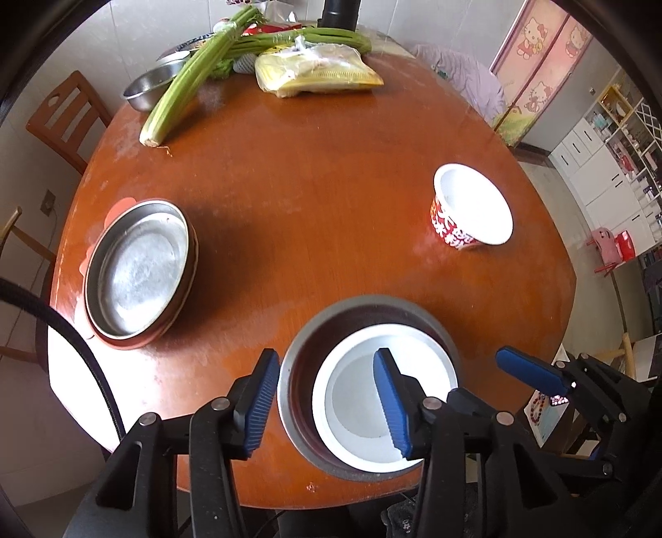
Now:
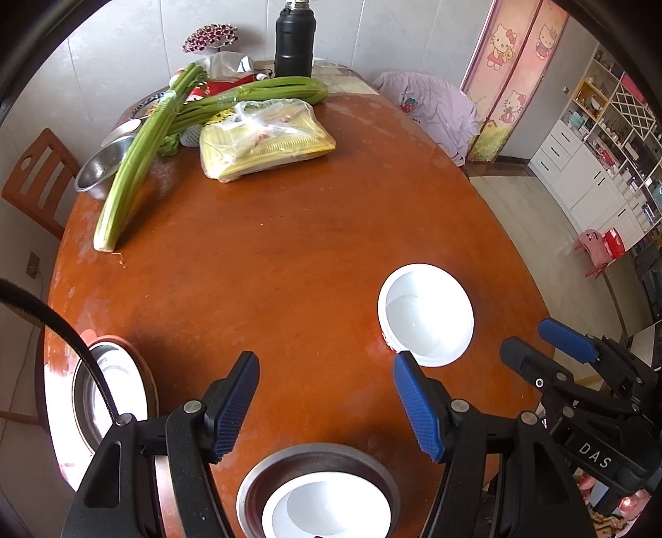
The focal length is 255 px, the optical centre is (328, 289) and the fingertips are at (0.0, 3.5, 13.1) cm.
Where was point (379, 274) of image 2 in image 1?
[424, 176]
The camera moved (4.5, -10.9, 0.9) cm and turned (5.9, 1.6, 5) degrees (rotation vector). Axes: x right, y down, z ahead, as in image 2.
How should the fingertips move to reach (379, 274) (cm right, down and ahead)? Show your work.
Same point in image 1: (424, 176)
Lens distortion: too large to triangulate
Depth by eye ≈ 31.1 cm
Right of the camera = (x - centre x) · depth / focal length = (379 - 328) · 31.1 / 255 = 6.2 cm
Down from the camera = (y - centre y) · depth / focal length = (274 - 289) · 31.1 / 255 = -1.8 cm
From the fingertips = (right, down, depth) - fingertips = (6.2, -1.8, 31.1) - (0.0, 3.5, 13.1) = (6.2, -5.3, 18.0) cm
If I closed now, would that point be between the fingertips? no
